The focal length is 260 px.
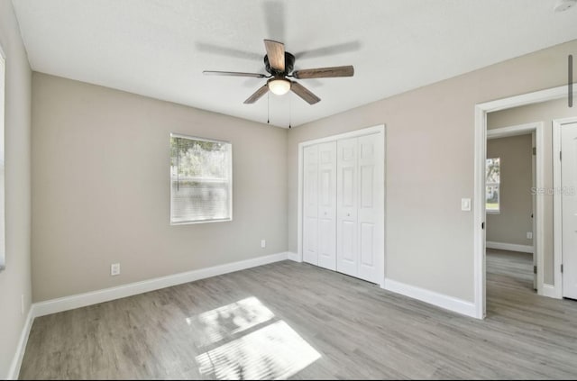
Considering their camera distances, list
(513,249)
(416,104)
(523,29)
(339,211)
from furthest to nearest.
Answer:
(513,249), (339,211), (416,104), (523,29)

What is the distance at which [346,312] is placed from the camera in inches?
108

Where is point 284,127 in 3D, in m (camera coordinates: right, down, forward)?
(-0.08, -1.21, 4.91)

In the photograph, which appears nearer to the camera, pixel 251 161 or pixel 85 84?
pixel 85 84

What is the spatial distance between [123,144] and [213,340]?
2509 mm

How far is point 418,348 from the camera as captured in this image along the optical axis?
6.93 ft

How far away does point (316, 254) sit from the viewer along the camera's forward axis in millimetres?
4461

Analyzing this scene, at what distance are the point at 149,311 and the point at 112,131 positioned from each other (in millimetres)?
2130

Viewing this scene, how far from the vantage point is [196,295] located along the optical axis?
3184 mm

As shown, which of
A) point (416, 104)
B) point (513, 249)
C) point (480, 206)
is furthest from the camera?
point (513, 249)

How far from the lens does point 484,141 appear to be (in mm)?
2688

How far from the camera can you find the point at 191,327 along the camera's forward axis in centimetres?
244

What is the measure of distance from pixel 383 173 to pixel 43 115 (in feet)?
13.1

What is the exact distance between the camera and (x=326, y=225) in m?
4.32

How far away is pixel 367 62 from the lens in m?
2.54

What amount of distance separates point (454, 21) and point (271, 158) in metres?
3.28

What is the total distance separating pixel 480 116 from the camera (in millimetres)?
2676

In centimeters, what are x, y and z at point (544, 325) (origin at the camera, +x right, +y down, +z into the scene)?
(247, 131, 247)

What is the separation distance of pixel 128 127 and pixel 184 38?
162cm

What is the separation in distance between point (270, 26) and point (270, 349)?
2.59 metres

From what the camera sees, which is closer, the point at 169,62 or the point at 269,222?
the point at 169,62

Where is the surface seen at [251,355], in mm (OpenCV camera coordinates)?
(-289, 1306, 2027)

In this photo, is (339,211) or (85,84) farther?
(339,211)
